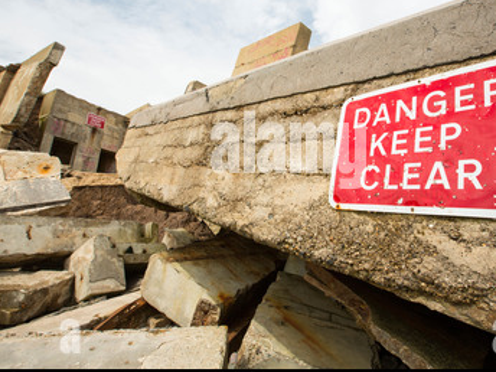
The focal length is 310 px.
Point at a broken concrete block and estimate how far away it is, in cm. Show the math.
Location: (405, 325)
Endpoints: (303, 274), (483, 364)
Size in pixels = sqrt((483 - 303)^2 + (364 - 274)^2) = 201 px
Real size: about 63.6 cm
Distance = focal length * real size / size in pixels = 310 * 63.6 / 201 = 98.1 cm
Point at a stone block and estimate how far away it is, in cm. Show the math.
Location: (206, 280)
Endpoints: (144, 297), (276, 258)
Size in pixels = sqrt((276 - 144)^2 + (297 - 258)^2) = 138 px
Real size: about 61.4 cm
Distance = focal length * real size / size in pixels = 310 * 61.4 / 138 = 137.9 cm
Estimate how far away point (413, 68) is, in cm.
93.6
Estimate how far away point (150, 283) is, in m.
1.435
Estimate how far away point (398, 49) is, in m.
0.985
